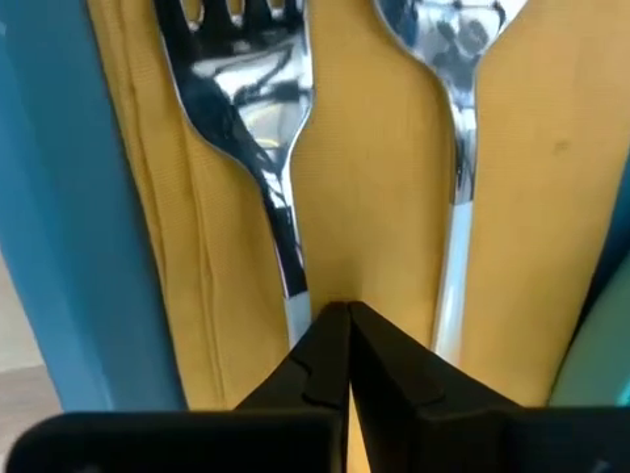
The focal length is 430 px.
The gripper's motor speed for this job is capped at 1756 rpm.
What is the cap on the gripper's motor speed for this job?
The motor speed is capped at 1756 rpm.
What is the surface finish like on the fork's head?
Shiny and reflective
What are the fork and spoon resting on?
They are resting on a folded cloth.
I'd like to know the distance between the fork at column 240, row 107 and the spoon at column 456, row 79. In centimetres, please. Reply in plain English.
Measured point to point, the fork at column 240, row 107 and the spoon at column 456, row 79 are 4.6 cm apart.
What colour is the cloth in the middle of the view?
Yellow-orange
